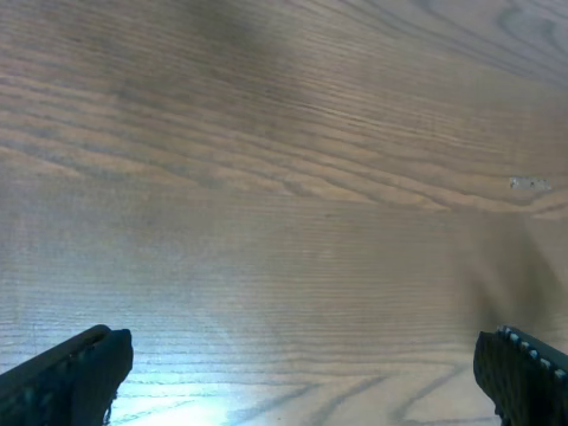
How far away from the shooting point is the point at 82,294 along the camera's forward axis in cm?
30.4

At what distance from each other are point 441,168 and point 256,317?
271mm

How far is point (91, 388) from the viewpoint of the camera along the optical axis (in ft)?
0.289

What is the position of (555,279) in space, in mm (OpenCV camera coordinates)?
(370, 91, 499)

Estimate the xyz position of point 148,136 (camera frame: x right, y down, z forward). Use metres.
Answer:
(-0.113, -0.064, 0.328)

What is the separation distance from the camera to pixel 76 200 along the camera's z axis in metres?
0.307

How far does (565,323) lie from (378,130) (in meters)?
0.383

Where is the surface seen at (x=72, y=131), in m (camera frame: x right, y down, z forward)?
(-0.165, -0.063, 0.308)

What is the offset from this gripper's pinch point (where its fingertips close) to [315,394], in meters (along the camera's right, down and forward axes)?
(0.026, 0.141, 0.272)

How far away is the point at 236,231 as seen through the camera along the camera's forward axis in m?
0.350

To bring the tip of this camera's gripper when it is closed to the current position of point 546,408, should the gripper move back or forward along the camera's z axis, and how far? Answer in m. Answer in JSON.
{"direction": "back", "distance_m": 0.021}

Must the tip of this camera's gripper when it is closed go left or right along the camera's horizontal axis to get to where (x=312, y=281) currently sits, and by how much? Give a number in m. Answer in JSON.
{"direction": "right", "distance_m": 0.024}

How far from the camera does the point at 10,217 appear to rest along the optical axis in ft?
0.956

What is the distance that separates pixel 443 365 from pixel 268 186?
0.932 ft

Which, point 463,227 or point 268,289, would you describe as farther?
point 463,227

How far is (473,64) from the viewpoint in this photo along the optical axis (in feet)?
1.534

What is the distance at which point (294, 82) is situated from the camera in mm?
378

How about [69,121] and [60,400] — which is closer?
[60,400]

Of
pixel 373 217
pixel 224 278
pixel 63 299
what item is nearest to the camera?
pixel 63 299

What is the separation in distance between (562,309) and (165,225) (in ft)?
1.728

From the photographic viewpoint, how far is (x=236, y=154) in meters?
0.353

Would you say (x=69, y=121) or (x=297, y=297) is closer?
(x=69, y=121)

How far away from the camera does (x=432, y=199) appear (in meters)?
0.431

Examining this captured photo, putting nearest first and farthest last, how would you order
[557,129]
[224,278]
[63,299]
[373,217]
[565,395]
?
[565,395], [63,299], [224,278], [373,217], [557,129]

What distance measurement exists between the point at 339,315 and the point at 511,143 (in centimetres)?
32.7

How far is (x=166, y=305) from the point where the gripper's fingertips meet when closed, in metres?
0.256

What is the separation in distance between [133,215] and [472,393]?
0.420 meters
